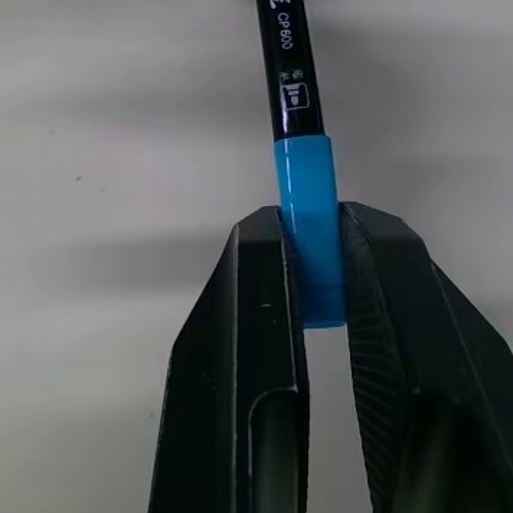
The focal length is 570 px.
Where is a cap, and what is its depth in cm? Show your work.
Position in the image: (303, 219)
Edges: (301, 137), (324, 328)
Size in pixels = √((324 − 301)² + (328 − 137)²) = 192 px
True size ≈ 3.2 cm
Distance = focal length × true size ÷ size in pixels = 570 × 3.2 ÷ 192 = 9.5 cm
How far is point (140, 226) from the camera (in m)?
0.152
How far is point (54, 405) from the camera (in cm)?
13.2
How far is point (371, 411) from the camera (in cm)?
7.4
